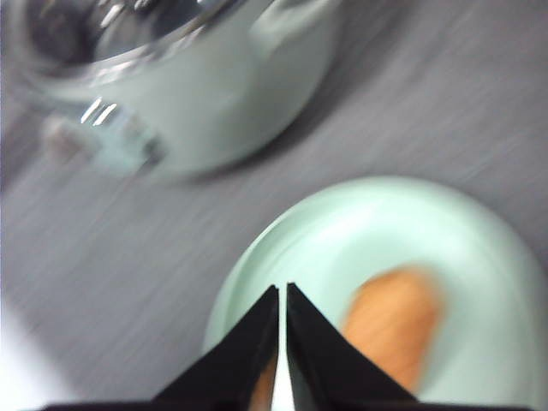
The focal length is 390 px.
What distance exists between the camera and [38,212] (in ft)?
1.23

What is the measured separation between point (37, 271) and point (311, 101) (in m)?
0.29

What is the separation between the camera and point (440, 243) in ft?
0.86

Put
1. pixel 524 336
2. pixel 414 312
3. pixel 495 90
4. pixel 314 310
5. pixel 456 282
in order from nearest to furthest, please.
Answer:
pixel 314 310 → pixel 414 312 → pixel 524 336 → pixel 456 282 → pixel 495 90

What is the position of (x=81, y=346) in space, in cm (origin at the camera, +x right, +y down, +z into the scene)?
(-15.9, 11.3, 31.0)

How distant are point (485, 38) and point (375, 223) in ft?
0.62

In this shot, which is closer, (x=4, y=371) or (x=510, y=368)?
(x=510, y=368)

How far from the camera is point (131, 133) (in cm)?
25.1

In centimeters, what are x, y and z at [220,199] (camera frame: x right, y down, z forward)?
(-5.2, -0.5, 33.1)

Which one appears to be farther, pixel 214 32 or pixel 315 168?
pixel 315 168

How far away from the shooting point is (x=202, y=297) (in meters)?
0.30

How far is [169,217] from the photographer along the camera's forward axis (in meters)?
0.34

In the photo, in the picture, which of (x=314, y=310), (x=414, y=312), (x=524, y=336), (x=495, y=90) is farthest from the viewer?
(x=495, y=90)

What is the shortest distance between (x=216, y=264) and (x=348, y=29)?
248mm

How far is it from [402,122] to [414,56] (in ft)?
0.22

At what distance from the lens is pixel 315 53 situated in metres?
0.30

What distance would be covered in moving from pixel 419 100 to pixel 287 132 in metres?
0.11

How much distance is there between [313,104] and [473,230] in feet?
0.56

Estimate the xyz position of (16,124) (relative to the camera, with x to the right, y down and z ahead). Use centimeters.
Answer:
(-29.7, -9.0, 43.5)

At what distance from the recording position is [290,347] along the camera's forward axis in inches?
4.00

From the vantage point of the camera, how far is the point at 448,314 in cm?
25.1

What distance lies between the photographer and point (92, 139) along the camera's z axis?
25.5 cm

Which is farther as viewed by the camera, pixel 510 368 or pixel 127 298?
pixel 127 298
